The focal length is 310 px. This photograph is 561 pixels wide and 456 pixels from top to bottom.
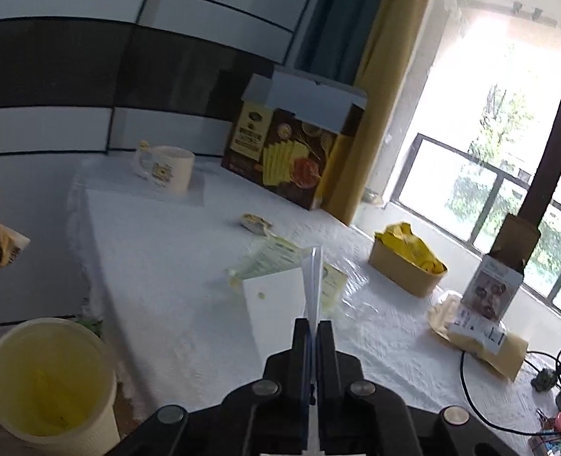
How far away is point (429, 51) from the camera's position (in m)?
1.985

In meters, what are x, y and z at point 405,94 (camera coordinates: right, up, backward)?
(1.012, 1.133, -2.215)

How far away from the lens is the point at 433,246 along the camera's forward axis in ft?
6.786

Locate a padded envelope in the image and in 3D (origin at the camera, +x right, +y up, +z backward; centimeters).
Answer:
(485, 336), at (31.9, -16.8, -37.6)

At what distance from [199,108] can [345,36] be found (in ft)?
1.639

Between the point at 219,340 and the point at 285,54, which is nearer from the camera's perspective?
the point at 219,340

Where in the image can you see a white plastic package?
(277,311)

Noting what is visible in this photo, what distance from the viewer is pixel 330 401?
0.239 feet

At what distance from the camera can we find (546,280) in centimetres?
146.8

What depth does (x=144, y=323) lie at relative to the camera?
300 millimetres

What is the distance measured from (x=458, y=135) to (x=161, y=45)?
2.180 meters

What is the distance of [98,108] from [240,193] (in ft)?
1.597

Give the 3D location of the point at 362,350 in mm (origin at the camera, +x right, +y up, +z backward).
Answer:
(104, -158, -358)

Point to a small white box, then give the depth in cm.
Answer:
(492, 286), 44.6 cm

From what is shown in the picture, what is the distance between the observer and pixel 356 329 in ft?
1.303

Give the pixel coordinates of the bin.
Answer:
(52, 385)

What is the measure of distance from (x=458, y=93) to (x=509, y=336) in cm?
230.7

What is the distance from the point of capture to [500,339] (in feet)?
1.199

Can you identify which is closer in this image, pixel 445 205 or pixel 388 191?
pixel 445 205

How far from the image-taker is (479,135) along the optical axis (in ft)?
6.169
